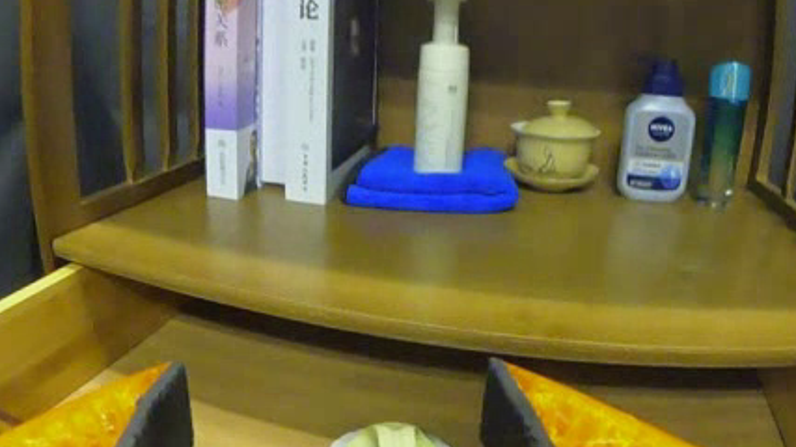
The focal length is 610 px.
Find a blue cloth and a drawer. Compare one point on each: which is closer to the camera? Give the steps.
Blue cloth: at (466, 190), depth ≈ 46.2 cm
Drawer: at (293, 382), depth ≈ 39.4 cm
Compare the depths: 39.4 < 46.2
Answer: drawer
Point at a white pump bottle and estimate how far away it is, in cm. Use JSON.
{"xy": [442, 79], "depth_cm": 51.3}
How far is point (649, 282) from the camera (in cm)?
32.6
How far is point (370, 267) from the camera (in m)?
0.358
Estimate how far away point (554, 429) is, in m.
0.107
